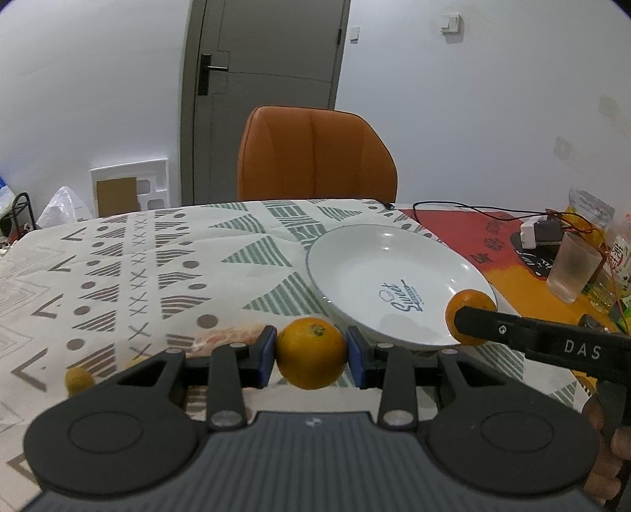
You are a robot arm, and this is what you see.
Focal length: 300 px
90 mm: is the spot at column 254, row 400 farther than that from the camera? True or false? true
What's the camera's distance to the spot at column 105, row 243, in millimetres? 322 mm, roughly.
Find the real distance, not the image one, between the spot at column 105, row 243 and the spot at column 254, row 400. Use millimetres. It's about 298 mm.
I want to know how far the spot at column 272, row 148 is from the camera. Use millimetres. I'd estimate 662 mm.
What is the Euclidean distance between the spot at column 240, row 279 and the spot at column 285, row 145, in millimetres? It's about 501 mm.
